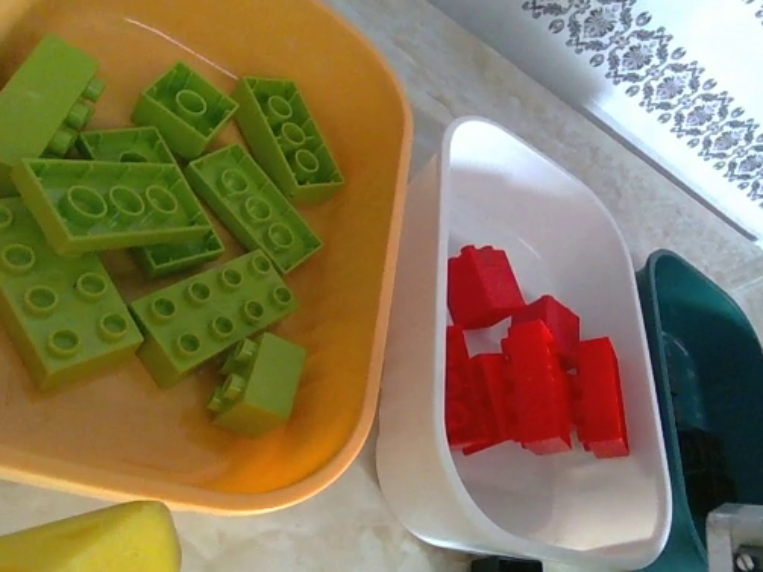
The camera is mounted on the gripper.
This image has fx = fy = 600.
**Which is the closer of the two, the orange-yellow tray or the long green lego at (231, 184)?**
The orange-yellow tray

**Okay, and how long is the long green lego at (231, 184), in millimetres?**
Roughly 63mm

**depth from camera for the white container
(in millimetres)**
Roughly 350mm

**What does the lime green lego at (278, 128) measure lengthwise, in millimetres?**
Roughly 67mm

